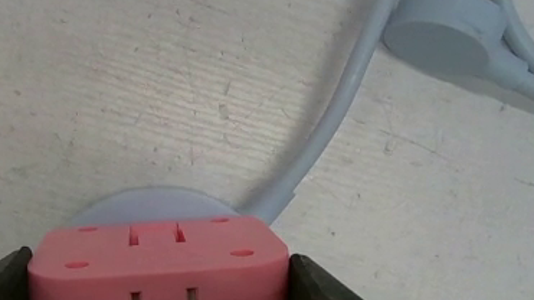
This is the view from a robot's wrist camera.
Which half of the photo would you search to find the pink rectangular plastic plug, left or right? left
A vertical line starts at the photo's centre and slides sideways. To cross the pink rectangular plastic plug before reaching a side edge, which way should it slide, right or left? left
